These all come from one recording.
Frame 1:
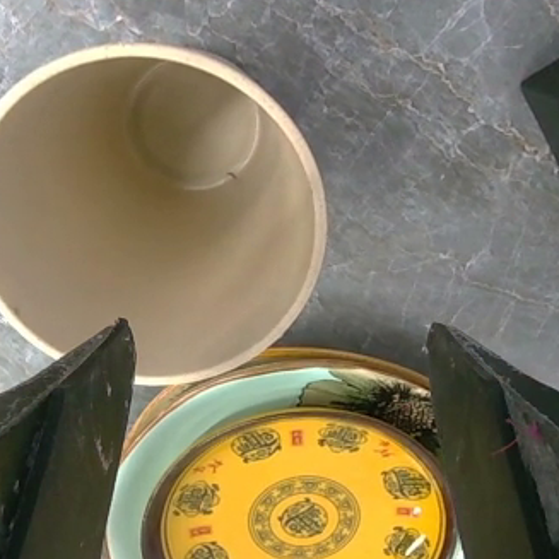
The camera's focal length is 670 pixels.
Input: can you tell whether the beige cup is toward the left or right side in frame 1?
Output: left
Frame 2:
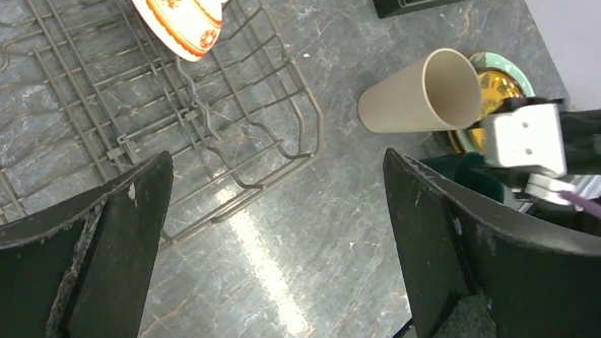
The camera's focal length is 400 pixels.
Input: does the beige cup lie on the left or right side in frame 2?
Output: right
